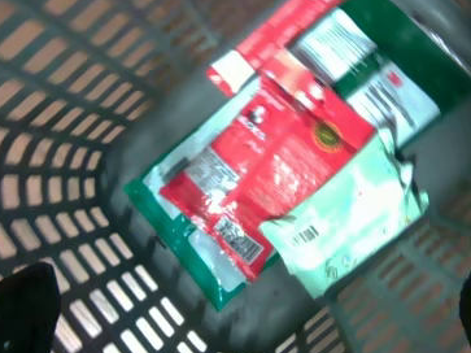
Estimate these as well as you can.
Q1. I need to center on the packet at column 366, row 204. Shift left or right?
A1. Right.

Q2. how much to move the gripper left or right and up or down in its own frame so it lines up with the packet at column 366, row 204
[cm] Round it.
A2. Right: 9 centimetres, then down: 13 centimetres.

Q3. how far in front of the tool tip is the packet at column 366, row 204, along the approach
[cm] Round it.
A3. 21 centimetres.

